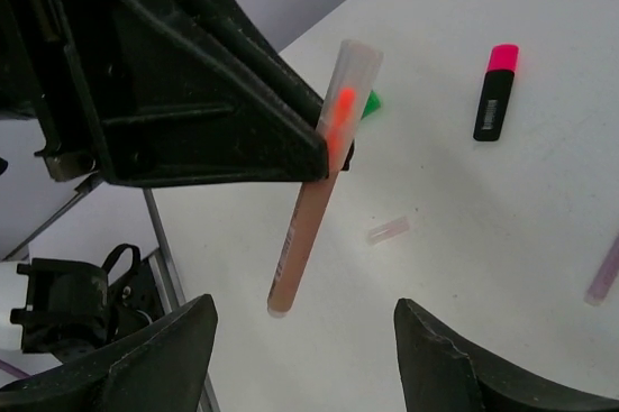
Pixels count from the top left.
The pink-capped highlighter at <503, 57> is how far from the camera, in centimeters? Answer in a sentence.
Measured from the camera, the pink-capped highlighter at <503, 57> is 42.7 centimeters away.

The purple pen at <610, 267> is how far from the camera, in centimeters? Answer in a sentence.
Measured from the camera, the purple pen at <610, 267> is 32.2 centimeters away.

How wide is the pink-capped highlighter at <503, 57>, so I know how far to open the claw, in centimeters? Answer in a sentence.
A grasp on the pink-capped highlighter at <503, 57> requires a jaw opening of about 2.6 centimeters.

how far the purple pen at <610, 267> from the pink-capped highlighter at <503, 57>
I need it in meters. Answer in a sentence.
The distance separating the purple pen at <610, 267> and the pink-capped highlighter at <503, 57> is roughly 0.232 meters.

